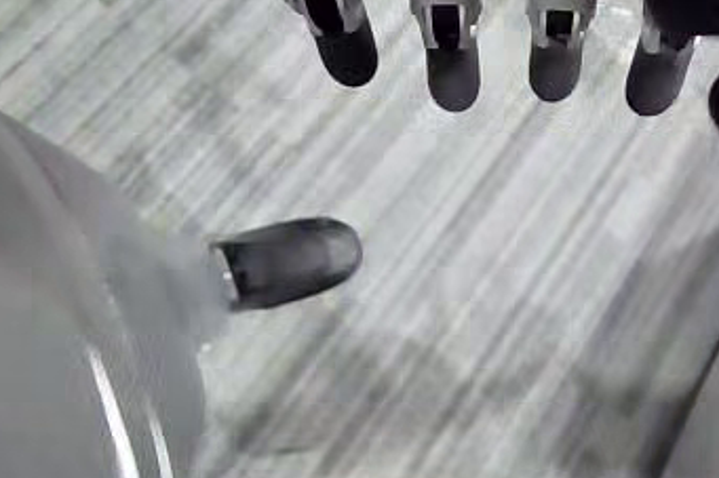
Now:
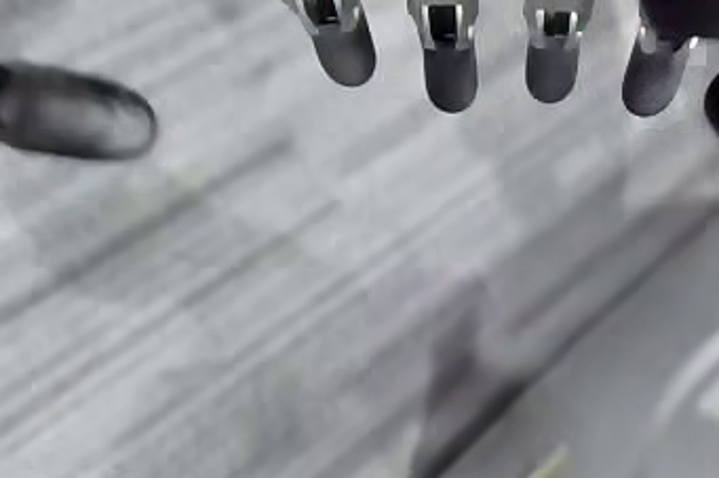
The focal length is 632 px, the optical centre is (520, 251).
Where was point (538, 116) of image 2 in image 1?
[579, 188]
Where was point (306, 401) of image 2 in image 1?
out of view
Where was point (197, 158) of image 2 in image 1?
[272, 354]
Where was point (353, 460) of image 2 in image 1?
out of view
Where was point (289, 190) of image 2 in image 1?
[367, 351]
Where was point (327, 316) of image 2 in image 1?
[442, 463]
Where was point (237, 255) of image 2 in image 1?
[338, 434]
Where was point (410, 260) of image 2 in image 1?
[503, 376]
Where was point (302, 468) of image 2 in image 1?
out of view
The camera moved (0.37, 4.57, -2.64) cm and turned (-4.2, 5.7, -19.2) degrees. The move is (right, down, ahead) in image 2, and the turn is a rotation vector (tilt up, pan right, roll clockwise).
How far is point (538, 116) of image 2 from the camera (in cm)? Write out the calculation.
Match in image 1: (579, 188)
Lens distortion: small
Corrected for the turn = (579, 188) rotated by (4.2, -5.7, 19.2) degrees = (543, 155)
Shift in y = 155 − 116 = 39 px
Pixels from centre = 155 − 251 = -96 px
Depth = (focal length × move down − pixels from centre × move ahead) ÷ shift = (632 × 4.57 − (-96) × (-2.64)) ÷ 39 = (2888.24 − 253.44) ÷ 39 = 2634.8 ÷ 39 = 67.6 cm
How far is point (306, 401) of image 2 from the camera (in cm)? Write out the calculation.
Match in image 1: out of view, so can't triangulate
Estimated depth ≈ 59.8 cm
